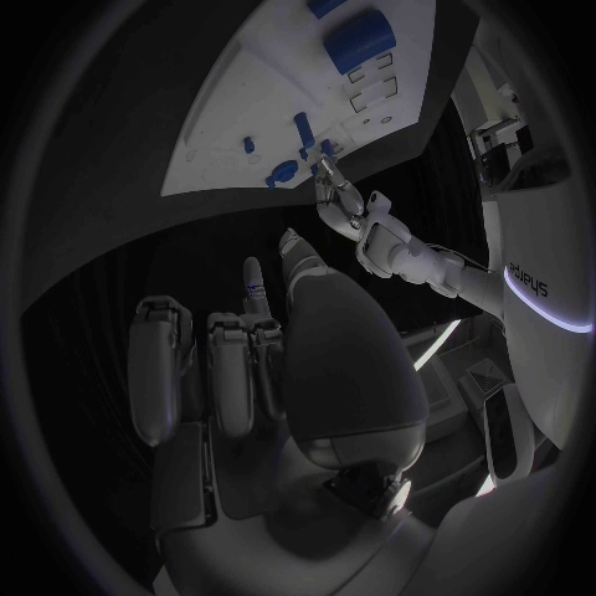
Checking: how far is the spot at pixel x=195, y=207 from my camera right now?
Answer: roughly 31.6 cm
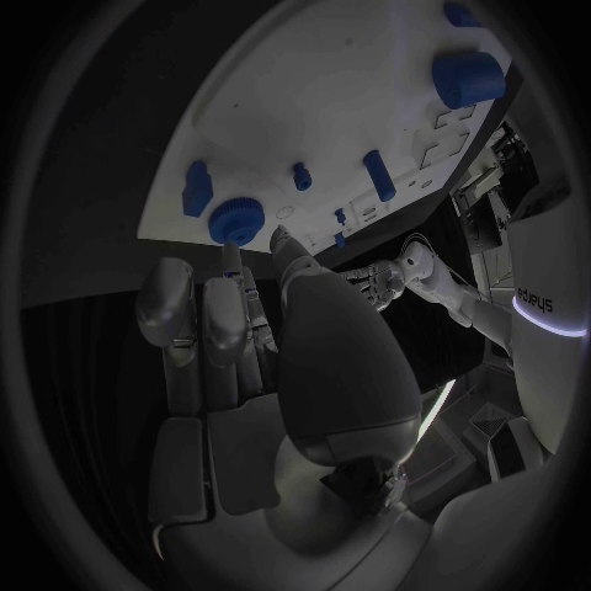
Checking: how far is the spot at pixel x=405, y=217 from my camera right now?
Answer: roughly 41.3 cm
